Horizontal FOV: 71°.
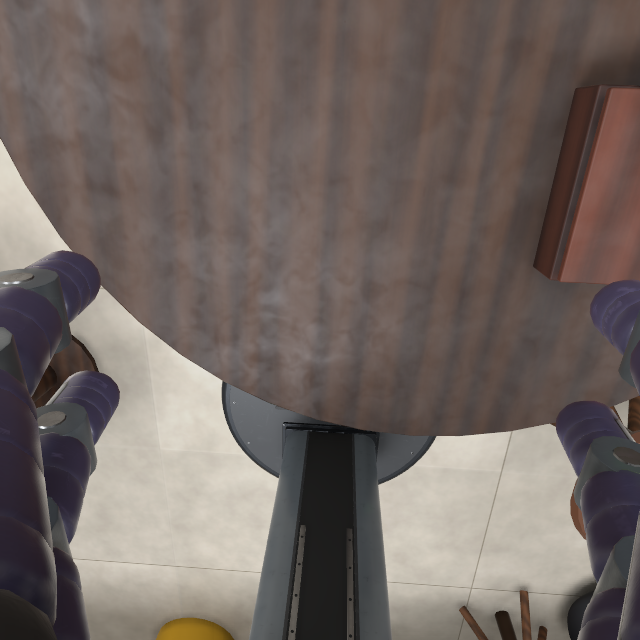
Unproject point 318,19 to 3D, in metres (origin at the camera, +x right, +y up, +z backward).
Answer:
(-0.001, 0.267, -0.399)

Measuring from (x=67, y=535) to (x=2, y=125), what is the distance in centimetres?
49.0

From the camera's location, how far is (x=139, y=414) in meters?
1.54

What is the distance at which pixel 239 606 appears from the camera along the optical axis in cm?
192.5

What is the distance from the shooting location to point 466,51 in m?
0.40

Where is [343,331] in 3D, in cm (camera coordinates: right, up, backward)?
(2.7, -1.3, -52.1)

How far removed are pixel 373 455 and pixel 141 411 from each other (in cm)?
84.8

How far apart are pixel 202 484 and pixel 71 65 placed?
1507 millimetres

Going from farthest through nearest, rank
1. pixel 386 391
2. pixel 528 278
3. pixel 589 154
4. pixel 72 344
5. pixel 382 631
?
pixel 72 344
pixel 382 631
pixel 386 391
pixel 528 278
pixel 589 154

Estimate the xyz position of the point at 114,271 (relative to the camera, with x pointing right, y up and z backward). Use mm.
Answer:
(-231, 54, -506)

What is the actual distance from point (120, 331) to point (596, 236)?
134.3cm

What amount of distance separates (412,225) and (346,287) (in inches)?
3.80

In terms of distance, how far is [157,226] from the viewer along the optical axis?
1.583 feet

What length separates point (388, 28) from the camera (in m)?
0.40

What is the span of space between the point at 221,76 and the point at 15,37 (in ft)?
0.63

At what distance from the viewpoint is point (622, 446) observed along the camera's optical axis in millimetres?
133

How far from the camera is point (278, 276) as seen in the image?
498mm

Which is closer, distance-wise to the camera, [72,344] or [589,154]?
[589,154]

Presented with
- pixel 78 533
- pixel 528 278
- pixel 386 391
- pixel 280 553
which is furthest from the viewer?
pixel 78 533

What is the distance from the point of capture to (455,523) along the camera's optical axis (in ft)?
5.47

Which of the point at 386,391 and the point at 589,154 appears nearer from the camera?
the point at 589,154

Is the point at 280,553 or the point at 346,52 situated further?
the point at 280,553

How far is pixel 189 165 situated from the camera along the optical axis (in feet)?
1.49
